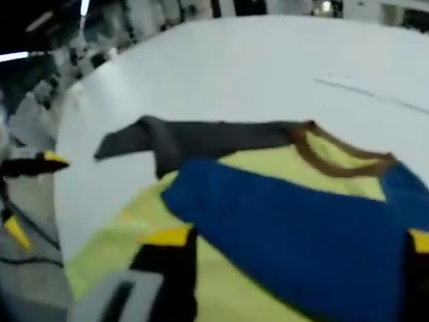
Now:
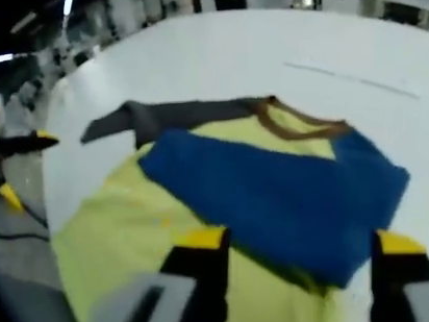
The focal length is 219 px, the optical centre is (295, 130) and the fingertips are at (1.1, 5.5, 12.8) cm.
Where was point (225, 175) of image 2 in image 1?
[264, 219]
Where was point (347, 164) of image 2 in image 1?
[396, 205]
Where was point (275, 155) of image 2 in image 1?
[320, 196]
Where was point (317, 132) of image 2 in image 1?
[363, 168]
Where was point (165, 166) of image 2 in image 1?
[191, 202]
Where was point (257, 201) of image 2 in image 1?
[303, 251]
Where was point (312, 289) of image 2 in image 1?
out of view
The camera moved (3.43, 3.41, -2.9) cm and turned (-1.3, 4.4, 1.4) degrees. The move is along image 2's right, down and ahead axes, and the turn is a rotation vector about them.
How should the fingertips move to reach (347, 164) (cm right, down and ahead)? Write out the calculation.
Match in image 1: (396, 205)
Lens distortion: too large to triangulate
Estimated depth ≈ 24.0 cm
Right of the camera = (x - centre x) · depth / focal length = (347 - 295) · 24.0 / 219 = 5.7 cm
Down from the camera = (y - centre y) · depth / focal length = (164 - 130) · 24.0 / 219 = 3.7 cm
Offset = (right, down, depth) - fingertips = (5.7, 3.7, 24.0) - (1.1, 5.5, 12.8) = (4.6, -1.8, 11.2) cm
Is that point where the fingertips would close? no
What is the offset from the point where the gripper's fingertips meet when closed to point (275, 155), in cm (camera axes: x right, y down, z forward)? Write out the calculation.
Match in image 1: (320, 196)
Lens distortion: small
Corrected for the turn = (320, 196) rotated by (1.3, -4.4, -1.4) degrees = (304, 190)
Shift in y = 190 - 155 = 35 px
Pixels from centre = 190 - 130 = 60 px
Depth = (focal length · move down - pixels from centre · move ahead) / shift = (219 · 3.41 - 60 · (-2.9)) / 35 = (746.79 - (-174)) / 35 = 920.79 / 35 = 26.3 cm
Right of the camera = (x - centre x) · depth / focal length = (275 - 295) · 26.3 / 219 = -2.4 cm
Down from the camera = (y - centre y) · depth / focal length = (155 - 130) · 26.3 / 219 = 3.0 cm
Offset = (right, down, depth) - fingertips = (-2.4, 3.0, 26.3) - (1.1, 5.5, 12.8) = (-3.5, -2.5, 13.5) cm
Is that point where the fingertips would close? no
